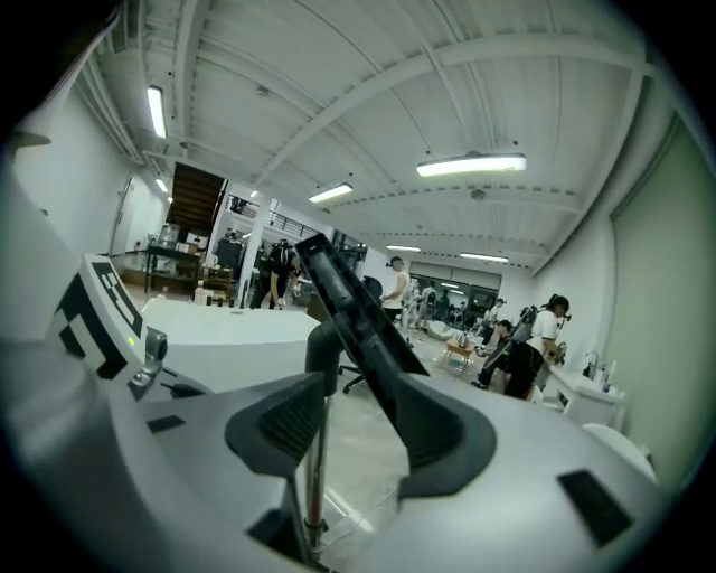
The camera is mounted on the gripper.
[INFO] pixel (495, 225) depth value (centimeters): 281.4
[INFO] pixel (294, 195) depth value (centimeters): 379.3
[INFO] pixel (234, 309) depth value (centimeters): 133.4
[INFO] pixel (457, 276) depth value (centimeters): 438.4
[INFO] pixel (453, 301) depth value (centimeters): 445.7
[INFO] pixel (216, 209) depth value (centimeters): 334.9
